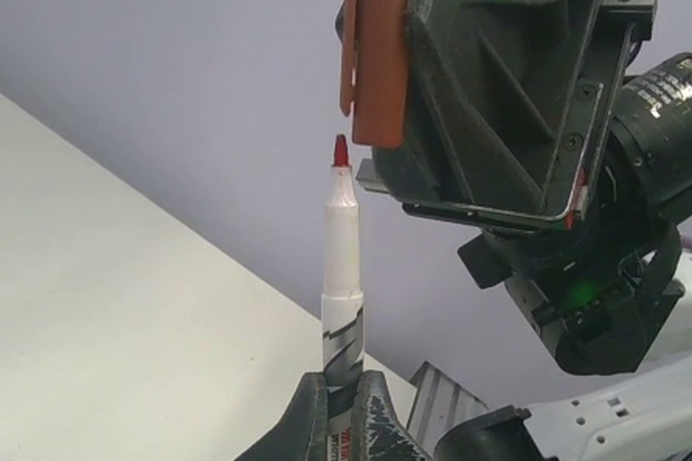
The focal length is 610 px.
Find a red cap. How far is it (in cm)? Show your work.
Pixel: (380, 44)
Edges: (340, 37), (403, 43)
Size in the image = √((403 − 340)² + (43 − 37)²) = 63 px
Real size ≈ 1.3 cm
Distance from the camera = focal length × real size ÷ size in the image = 610 × 1.3 ÷ 63 = 12.6 cm
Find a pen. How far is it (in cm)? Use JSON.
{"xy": [339, 280], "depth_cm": 12.1}
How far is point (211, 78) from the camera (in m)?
0.698
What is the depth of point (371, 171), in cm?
21.1
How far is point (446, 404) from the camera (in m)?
0.714
